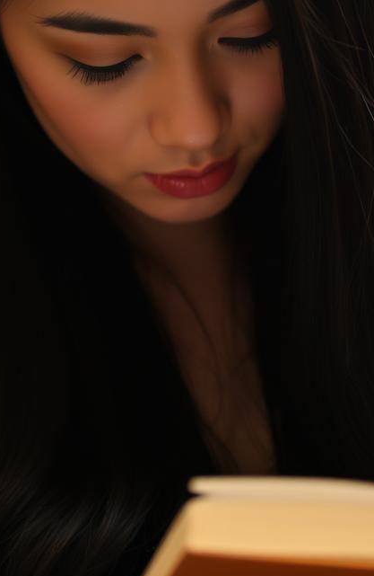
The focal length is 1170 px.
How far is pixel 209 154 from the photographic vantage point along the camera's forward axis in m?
0.76

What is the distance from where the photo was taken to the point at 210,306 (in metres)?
1.01

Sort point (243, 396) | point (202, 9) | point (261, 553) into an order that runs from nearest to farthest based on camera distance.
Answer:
point (261, 553), point (202, 9), point (243, 396)

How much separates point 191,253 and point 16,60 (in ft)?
0.91

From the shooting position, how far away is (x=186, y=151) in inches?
29.6

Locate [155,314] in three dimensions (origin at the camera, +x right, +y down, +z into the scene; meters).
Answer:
(-0.03, 0.02, 0.97)

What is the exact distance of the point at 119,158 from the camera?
77 cm

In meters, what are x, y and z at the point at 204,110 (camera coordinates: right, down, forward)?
(0.01, -0.11, 0.72)

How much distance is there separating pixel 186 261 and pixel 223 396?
0.12 meters

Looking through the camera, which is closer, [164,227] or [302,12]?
[302,12]

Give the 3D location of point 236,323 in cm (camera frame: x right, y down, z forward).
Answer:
(4, 3, 100)

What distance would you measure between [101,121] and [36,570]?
0.99 ft

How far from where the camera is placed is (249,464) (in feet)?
3.09

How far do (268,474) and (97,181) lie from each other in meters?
0.27

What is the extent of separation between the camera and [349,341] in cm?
86

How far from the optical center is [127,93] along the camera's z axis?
0.74 metres

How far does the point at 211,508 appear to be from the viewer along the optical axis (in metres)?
0.39

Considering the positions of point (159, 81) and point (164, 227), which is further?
point (164, 227)

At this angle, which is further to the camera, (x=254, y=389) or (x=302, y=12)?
(x=254, y=389)

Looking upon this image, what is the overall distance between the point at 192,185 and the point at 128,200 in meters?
0.07

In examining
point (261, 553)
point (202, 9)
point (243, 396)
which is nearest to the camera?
point (261, 553)

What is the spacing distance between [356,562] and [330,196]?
45 centimetres

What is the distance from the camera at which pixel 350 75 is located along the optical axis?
0.78 m
